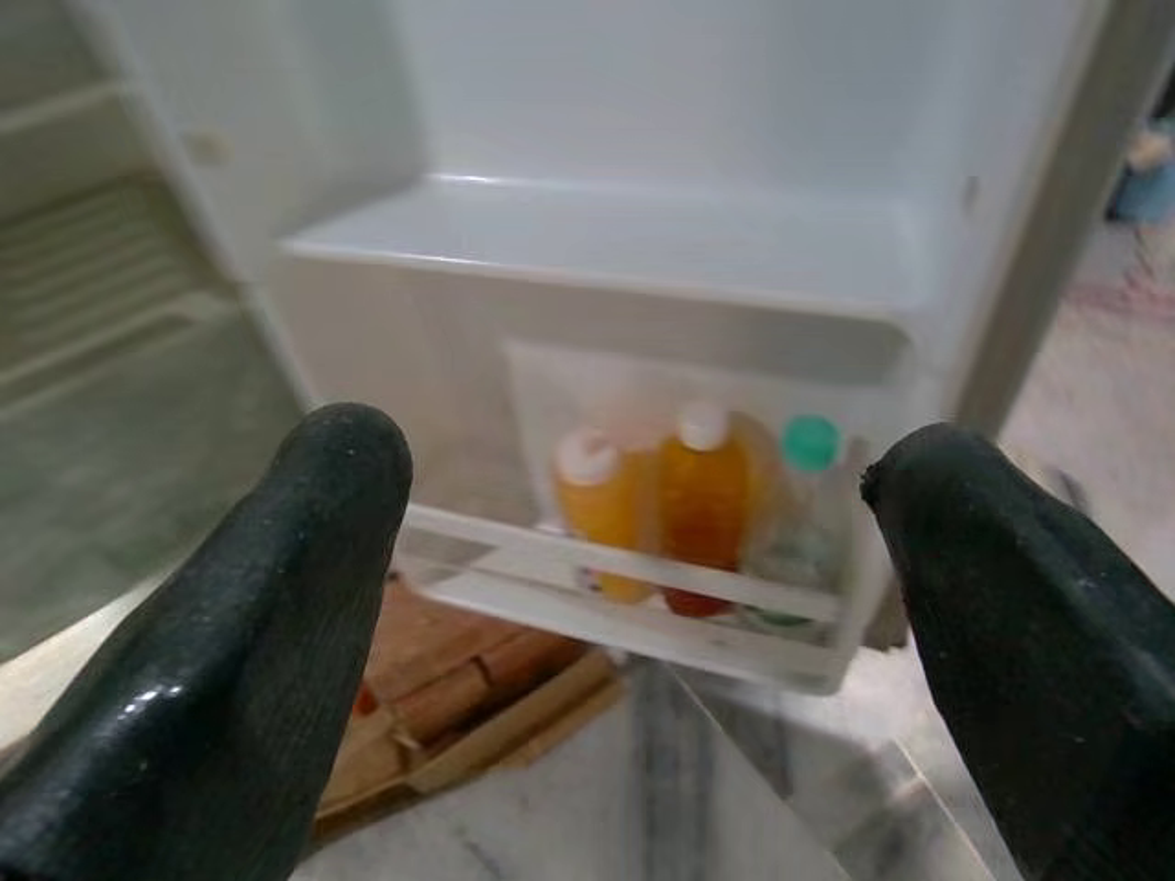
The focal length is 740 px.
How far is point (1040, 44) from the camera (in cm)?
17.8
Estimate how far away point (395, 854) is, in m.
0.734
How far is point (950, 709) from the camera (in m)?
0.084
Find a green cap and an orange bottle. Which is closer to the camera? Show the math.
Green cap: pixel (810, 441), depth ~ 38.4 cm
Orange bottle: pixel (704, 487), depth ~ 43.3 cm
Comparison: 38.4 < 43.3
Answer: green cap
